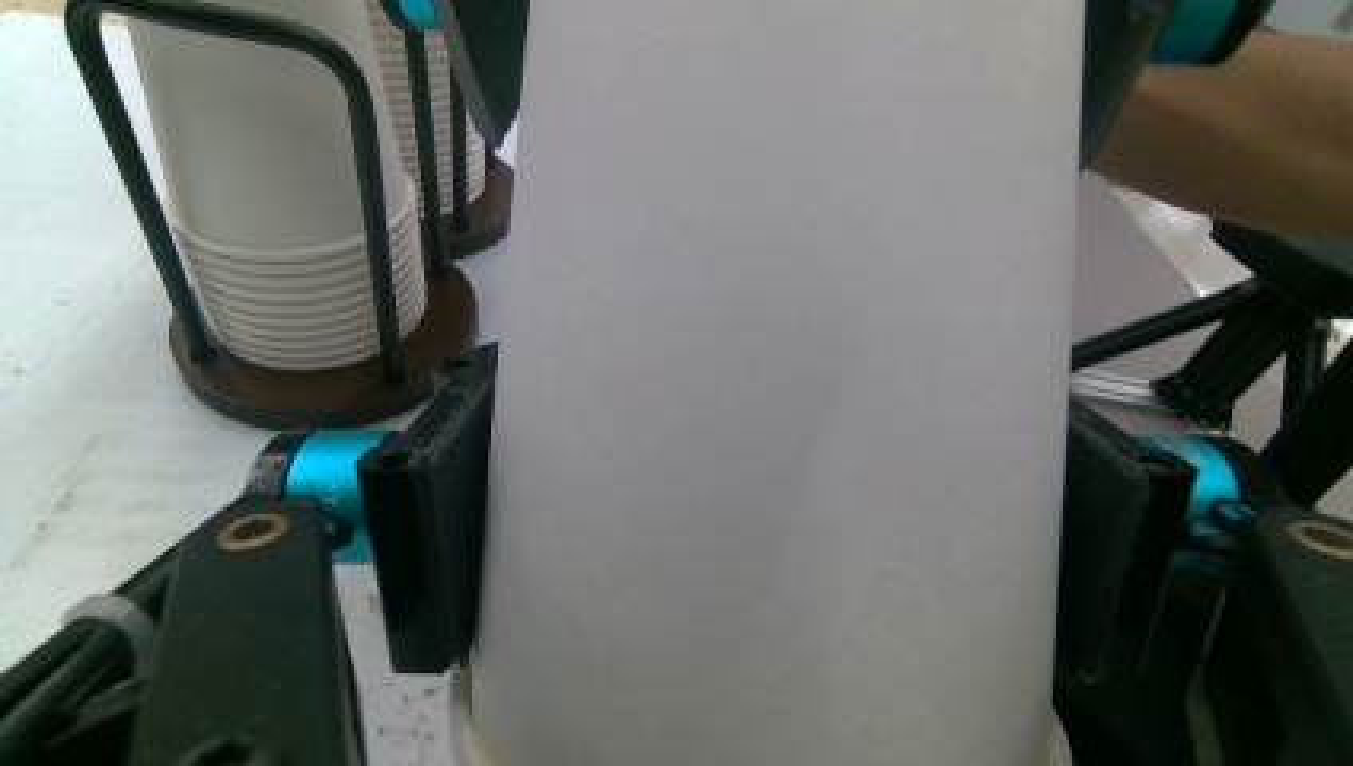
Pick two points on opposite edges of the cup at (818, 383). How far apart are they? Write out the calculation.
Physical size ≈ 6.1 cm
Endpoints: (500, 368), (1064, 396)
Apparent size = √((1064 - 500)² + (396 - 368)²) = 565 px
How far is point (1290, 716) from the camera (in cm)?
5.6
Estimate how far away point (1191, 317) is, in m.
1.267
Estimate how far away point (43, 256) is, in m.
0.278
